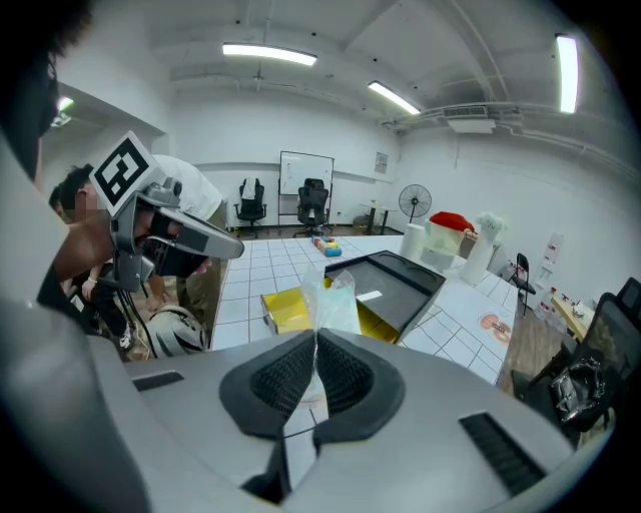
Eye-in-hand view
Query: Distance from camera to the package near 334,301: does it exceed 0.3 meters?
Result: No.
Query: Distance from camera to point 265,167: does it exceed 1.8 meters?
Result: Yes.
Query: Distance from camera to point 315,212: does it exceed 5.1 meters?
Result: No.
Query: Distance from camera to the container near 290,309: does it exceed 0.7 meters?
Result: No.
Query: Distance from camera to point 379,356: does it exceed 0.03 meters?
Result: Yes.
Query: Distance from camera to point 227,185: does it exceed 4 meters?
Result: No.
